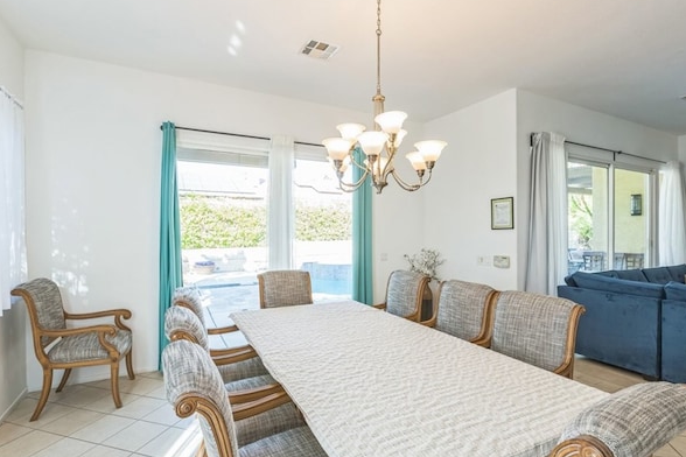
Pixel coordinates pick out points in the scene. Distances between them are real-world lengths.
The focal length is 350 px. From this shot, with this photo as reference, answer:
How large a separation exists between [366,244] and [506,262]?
1597 millimetres

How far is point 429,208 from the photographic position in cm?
483

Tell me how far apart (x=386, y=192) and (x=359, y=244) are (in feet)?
2.70

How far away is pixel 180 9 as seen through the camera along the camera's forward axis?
7.94 ft

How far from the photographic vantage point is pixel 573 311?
1839 millimetres

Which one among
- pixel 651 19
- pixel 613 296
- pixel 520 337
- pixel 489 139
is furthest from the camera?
pixel 489 139

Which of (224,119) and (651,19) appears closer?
(651,19)

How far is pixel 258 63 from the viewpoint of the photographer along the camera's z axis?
318cm

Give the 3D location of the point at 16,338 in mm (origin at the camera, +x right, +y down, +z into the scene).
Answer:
(-2605, 881, 2844)

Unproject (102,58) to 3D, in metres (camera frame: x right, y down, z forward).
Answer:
(-2.12, -1.50, 3.14)

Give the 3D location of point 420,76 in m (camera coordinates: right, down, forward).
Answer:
(0.76, -1.48, 3.43)

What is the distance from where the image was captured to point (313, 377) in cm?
154

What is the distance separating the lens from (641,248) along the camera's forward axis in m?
5.29

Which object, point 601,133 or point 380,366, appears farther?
point 601,133

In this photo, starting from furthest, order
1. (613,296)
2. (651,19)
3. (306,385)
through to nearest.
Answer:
(613,296)
(651,19)
(306,385)

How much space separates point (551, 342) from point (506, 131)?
8.81ft

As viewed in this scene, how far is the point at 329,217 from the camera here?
4.31 meters

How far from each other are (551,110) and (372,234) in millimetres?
2540

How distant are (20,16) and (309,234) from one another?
296 centimetres

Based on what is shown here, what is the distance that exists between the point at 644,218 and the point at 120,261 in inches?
277

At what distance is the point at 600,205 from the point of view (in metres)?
4.85

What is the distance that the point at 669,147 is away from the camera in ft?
18.3
